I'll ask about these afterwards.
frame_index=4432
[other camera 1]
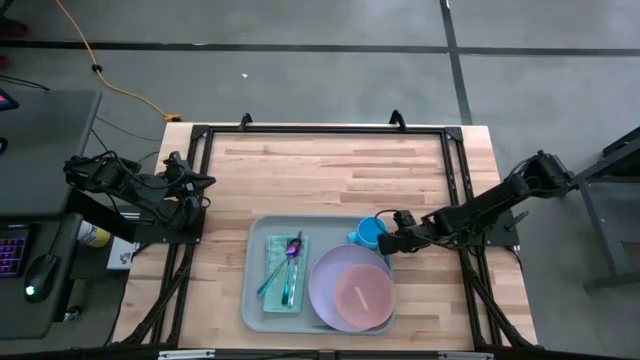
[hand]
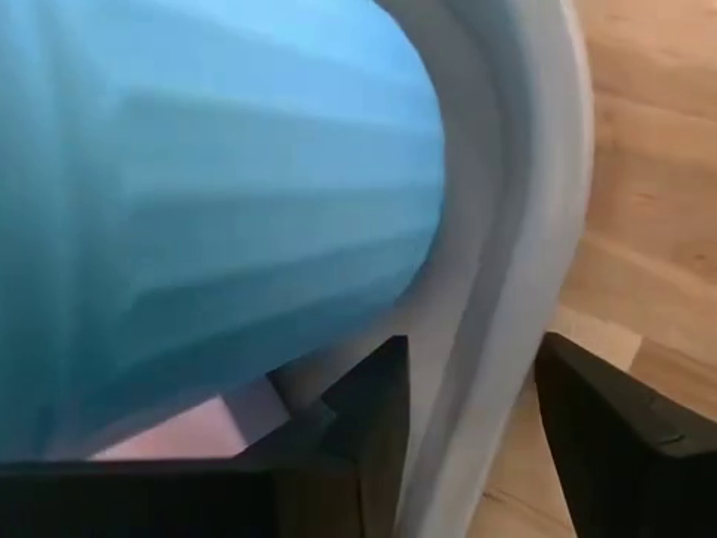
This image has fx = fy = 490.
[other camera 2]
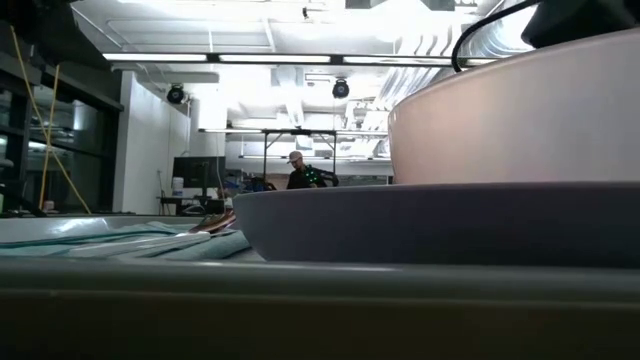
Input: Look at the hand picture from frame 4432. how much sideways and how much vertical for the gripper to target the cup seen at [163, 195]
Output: 43 mm left, 43 mm up
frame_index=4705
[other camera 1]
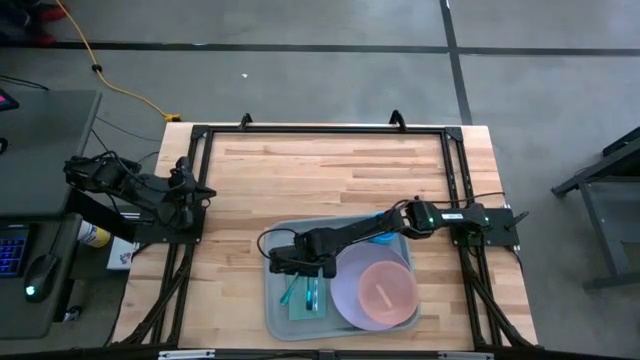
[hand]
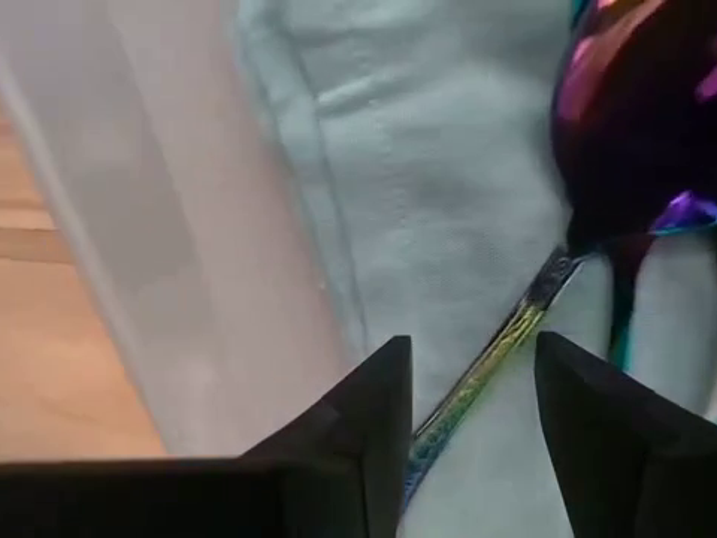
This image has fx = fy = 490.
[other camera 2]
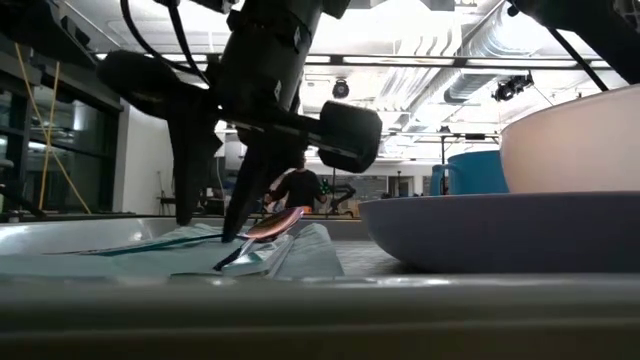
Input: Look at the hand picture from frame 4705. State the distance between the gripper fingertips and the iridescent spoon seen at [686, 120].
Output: 62 mm
